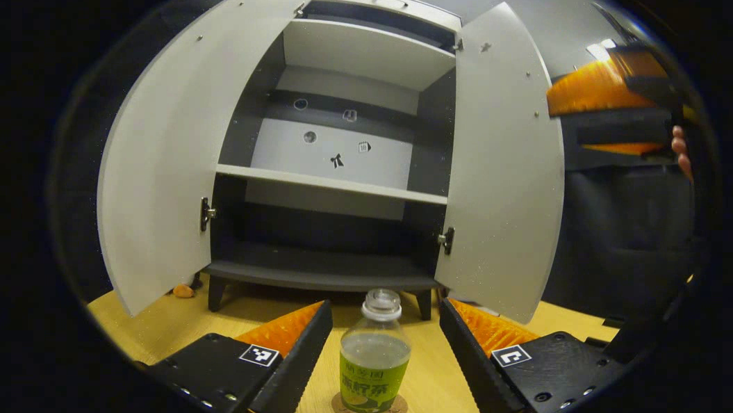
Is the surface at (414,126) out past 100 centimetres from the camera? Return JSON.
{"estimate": false}
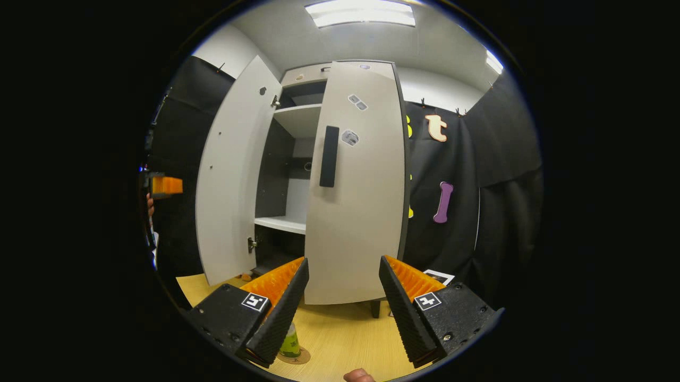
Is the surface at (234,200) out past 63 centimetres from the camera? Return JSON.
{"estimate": false}
